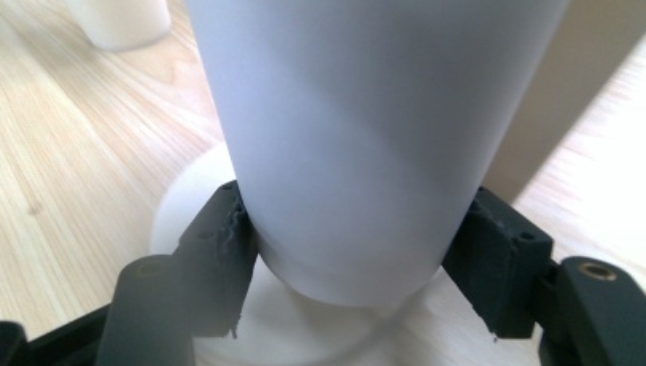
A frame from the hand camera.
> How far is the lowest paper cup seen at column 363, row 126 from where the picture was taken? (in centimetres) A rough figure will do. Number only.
5
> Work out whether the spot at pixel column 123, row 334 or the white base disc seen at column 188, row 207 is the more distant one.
white base disc seen at column 188, row 207
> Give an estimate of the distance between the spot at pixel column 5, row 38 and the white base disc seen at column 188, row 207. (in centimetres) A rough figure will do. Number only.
22
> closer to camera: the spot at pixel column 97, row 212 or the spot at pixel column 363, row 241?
spot at pixel column 363, row 241
